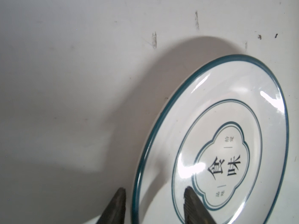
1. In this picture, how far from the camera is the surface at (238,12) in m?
0.121
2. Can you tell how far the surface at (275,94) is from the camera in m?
0.148
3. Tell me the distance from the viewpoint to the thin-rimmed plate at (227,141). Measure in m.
0.135
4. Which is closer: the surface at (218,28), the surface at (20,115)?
surface at (20,115)
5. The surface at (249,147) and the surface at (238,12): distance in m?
0.122
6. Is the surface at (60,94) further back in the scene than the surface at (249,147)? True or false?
False.
